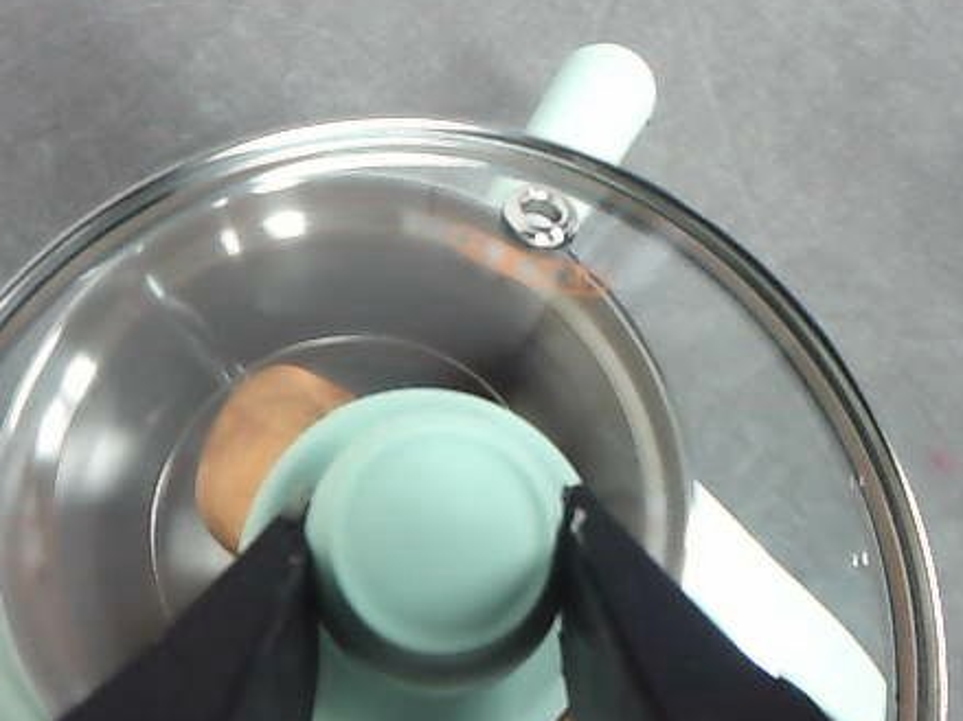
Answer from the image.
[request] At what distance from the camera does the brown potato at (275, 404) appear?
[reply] 18.0 cm
